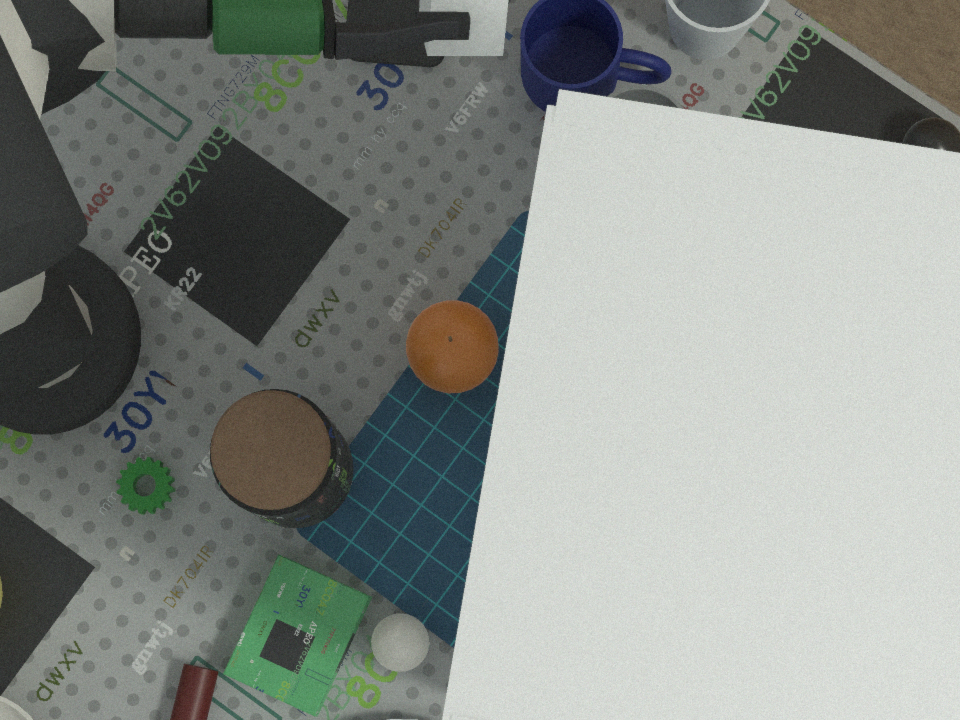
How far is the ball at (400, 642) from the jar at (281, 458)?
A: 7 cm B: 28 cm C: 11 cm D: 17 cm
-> D
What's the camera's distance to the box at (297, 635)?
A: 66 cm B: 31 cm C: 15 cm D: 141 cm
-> D
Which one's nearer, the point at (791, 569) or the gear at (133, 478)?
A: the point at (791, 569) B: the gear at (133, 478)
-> A
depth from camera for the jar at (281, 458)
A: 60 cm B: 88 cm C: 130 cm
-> C
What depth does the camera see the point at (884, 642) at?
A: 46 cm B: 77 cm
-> B
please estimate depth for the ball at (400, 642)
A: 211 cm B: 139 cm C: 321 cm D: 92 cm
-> B
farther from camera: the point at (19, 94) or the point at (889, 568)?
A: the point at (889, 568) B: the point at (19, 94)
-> B
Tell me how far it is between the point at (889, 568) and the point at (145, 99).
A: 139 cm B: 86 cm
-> B
